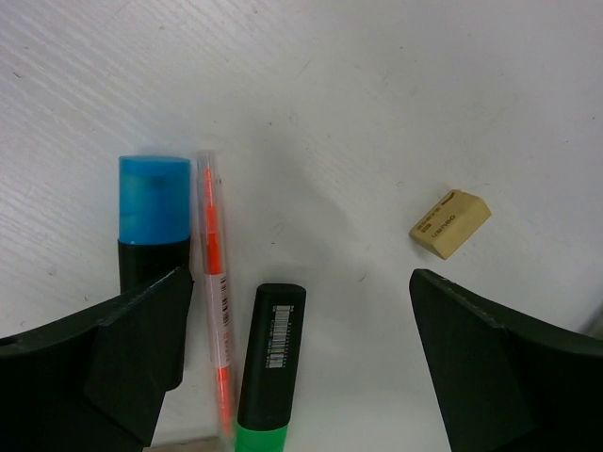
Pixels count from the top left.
Query: What's the range from the camera to the red pen at pixel (215,282)?
Result: The depth is 162 mm.
Query: What's the range from the camera to the point at (230,74)?
Result: The depth is 146 mm.
Query: What's the range from the camera to the eraser at pixel (450,222)?
Result: The depth is 174 mm.
Query: What's the range from the camera to the blue highlighter at pixel (151,217)?
Result: The depth is 139 mm.
Query: What's the range from the camera to the green highlighter at pixel (271,358)?
Result: The depth is 174 mm.
